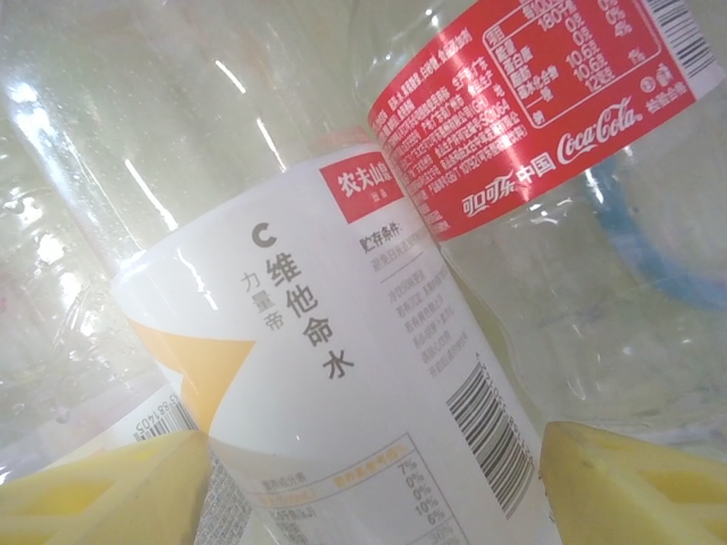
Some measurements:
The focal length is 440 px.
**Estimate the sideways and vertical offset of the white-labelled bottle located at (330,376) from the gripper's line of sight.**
0.8 centimeters left and 2.5 centimeters up.

